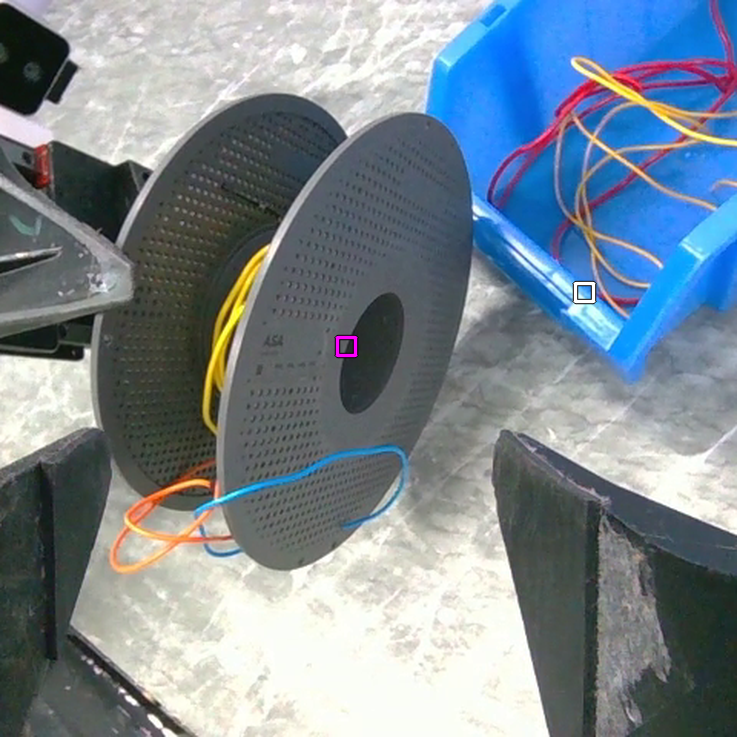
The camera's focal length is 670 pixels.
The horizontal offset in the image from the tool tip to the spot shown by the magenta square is 13 millimetres right.
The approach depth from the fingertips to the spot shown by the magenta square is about 85 millimetres.
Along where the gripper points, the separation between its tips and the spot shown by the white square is 140 millimetres.
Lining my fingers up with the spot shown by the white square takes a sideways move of 124 millimetres right.
